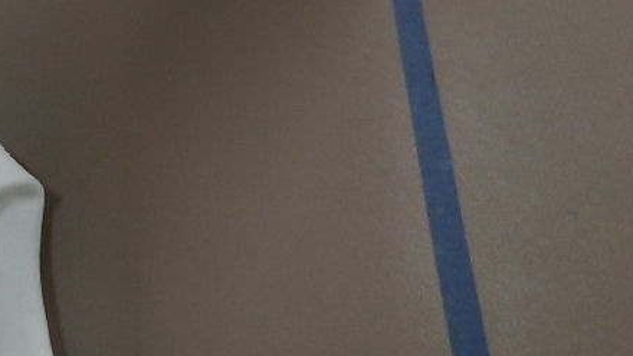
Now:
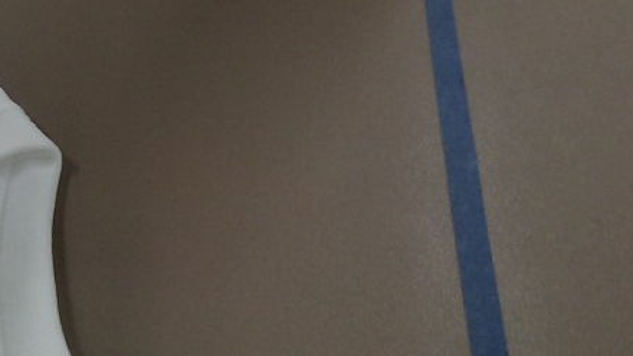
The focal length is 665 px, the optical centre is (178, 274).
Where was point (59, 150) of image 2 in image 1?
[41, 184]
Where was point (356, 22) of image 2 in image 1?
[324, 25]
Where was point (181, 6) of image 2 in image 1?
[151, 24]
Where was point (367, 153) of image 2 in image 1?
[342, 161]
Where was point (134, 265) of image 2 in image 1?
[122, 294]
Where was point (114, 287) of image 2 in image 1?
[104, 318]
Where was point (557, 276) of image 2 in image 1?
[535, 272]
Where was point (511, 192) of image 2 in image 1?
[486, 190]
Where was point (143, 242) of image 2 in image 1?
[128, 270]
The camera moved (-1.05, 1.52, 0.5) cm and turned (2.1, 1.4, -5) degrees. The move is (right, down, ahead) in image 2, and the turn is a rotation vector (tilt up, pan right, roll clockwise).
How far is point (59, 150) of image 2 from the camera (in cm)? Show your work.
Match in image 1: (41, 184)
Lens distortion: small
Corrected for the turn = (41, 184) rotated by (-2.1, -1.4, 5) degrees = (32, 196)
Disparity in y = 196 - 150 = 46 px
Pixels from centre = 196 - 274 = -78 px
Depth = (focal length × move down - pixels from centre × move ahead) / disparity = (665 × 1.52 - (-78) × 0.5) / 46 = (1010.8 - (-39)) / 46 = 1049.8 / 46 = 22.8 cm
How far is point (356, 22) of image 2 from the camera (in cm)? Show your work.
Match in image 1: (324, 25)
Lens distortion: small
Corrected for the turn = (324, 25) rotated by (-2.1, -1.4, 5) degrees = (325, 66)
Disparity in y = 66 - 22 = 44 px
Pixels from centre = 66 - 274 = -208 px
Depth = (focal length × move down - pixels from centre × move ahead) / disparity = (665 × 1.52 - (-208) × 0.5) / 44 = (1010.8 - (-104)) / 44 = 1114.8 / 44 = 25.3 cm
